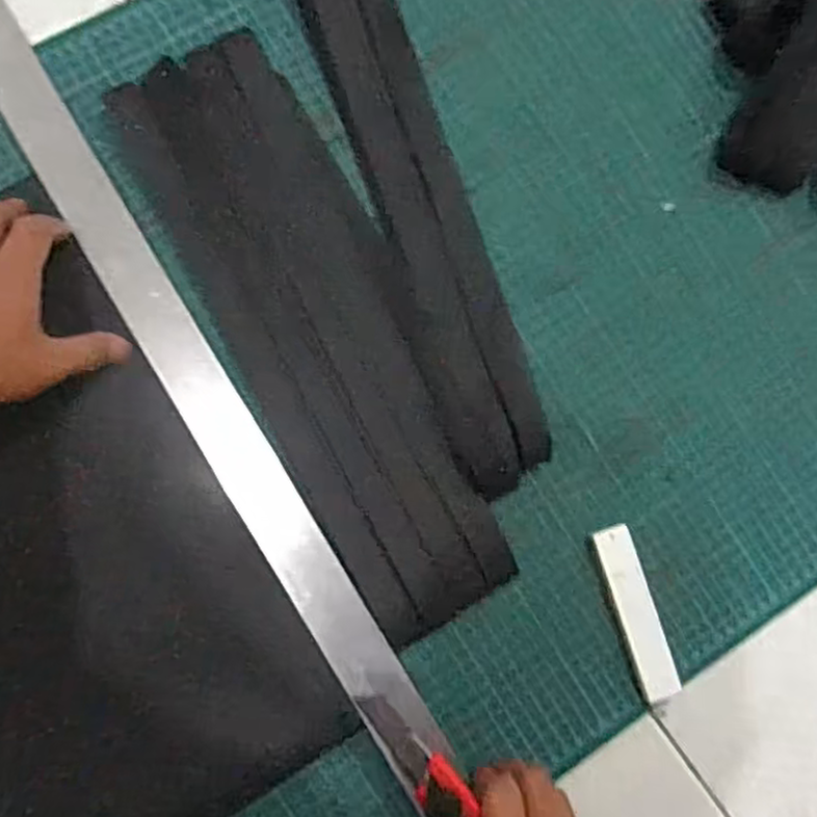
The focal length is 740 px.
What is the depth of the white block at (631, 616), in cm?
49.7
